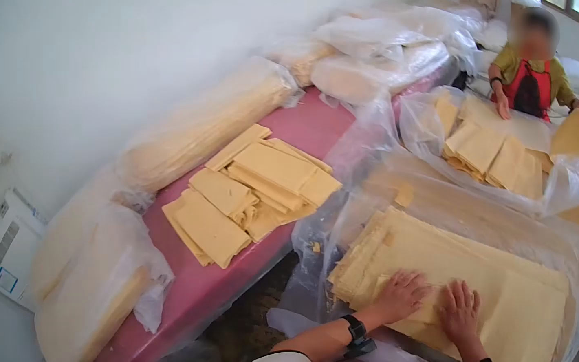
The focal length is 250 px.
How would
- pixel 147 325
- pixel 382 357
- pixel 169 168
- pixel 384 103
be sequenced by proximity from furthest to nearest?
pixel 169 168 > pixel 384 103 > pixel 147 325 > pixel 382 357

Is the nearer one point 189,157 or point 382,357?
point 382,357

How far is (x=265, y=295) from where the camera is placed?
1.150 meters

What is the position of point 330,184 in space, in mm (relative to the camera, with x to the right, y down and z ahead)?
(109, 9, 663)

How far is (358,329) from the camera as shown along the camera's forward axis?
44.2cm

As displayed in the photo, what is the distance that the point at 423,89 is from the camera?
979mm

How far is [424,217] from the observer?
0.713m

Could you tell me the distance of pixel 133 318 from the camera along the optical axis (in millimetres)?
559

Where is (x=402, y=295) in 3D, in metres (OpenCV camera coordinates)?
(0.261, 0.275, 0.503)

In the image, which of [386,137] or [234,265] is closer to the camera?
[234,265]

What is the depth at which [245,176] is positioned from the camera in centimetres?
73.4

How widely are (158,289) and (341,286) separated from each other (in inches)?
19.92

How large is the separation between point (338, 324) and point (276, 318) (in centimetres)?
28.2

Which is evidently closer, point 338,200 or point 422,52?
point 338,200

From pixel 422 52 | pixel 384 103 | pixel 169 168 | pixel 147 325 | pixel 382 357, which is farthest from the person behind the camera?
pixel 422 52

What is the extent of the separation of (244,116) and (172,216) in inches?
17.69

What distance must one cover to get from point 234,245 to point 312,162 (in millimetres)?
318

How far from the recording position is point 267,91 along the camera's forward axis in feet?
3.066

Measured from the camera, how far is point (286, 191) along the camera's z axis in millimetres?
666

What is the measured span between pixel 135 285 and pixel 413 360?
0.702 m

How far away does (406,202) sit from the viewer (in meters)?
0.742

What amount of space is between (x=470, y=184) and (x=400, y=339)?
531mm

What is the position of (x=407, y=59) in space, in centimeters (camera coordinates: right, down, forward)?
(49.2, -51.6, 88.0)
